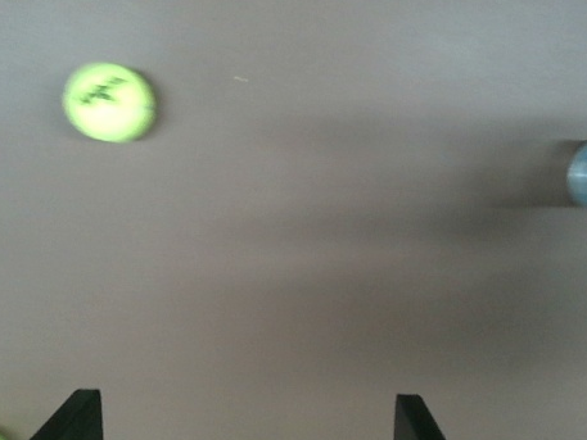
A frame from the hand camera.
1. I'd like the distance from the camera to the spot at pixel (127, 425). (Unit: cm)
I'd say 57.2 cm.
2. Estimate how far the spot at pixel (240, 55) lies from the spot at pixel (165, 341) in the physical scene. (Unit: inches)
Straight line: 12.5 in.
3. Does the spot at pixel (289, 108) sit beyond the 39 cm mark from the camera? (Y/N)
Y
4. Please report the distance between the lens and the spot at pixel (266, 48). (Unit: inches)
It's 19.2 in away.
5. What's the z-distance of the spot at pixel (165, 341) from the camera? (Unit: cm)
The spot at pixel (165, 341) sits about 55.2 cm away.
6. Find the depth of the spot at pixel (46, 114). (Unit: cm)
I'd say 47.0 cm.
